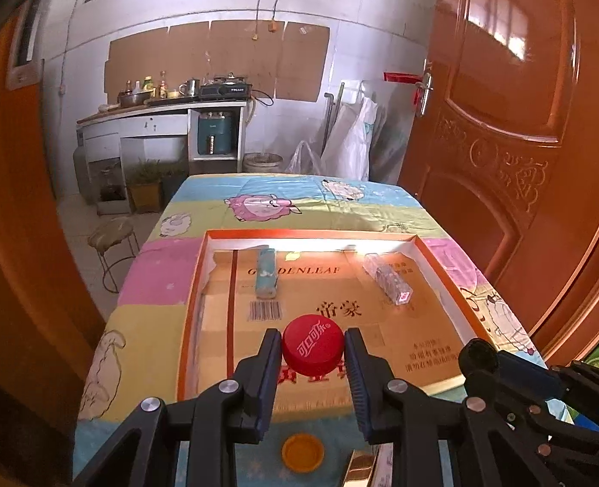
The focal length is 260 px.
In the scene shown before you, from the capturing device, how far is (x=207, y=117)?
146.7cm

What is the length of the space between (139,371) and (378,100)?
222.8 cm

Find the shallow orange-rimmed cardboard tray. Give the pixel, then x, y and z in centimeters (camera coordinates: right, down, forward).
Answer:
(193,311), at (-10.0, 6.2, 22.6)

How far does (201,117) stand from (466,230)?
1570 mm

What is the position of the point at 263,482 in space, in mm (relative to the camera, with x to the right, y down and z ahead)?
(-29, 165, 126)

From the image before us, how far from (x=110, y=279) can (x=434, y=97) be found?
5.510 ft

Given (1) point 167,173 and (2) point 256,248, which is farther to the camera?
(1) point 167,173

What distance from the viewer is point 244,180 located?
0.56 meters

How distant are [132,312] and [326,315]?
209 millimetres

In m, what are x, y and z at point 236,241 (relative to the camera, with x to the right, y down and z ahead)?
(-0.081, -0.004, 0.333)

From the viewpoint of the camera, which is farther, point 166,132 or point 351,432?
point 166,132

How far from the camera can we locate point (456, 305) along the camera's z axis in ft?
0.89

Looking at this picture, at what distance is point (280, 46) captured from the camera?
1.57m

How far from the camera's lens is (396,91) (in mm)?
1503

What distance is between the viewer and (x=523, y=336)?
25.3 cm

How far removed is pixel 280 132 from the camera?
1.92 metres

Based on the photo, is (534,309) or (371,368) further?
(534,309)

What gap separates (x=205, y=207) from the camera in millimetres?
441

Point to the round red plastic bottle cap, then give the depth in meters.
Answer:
[313,346], 0.113 meters
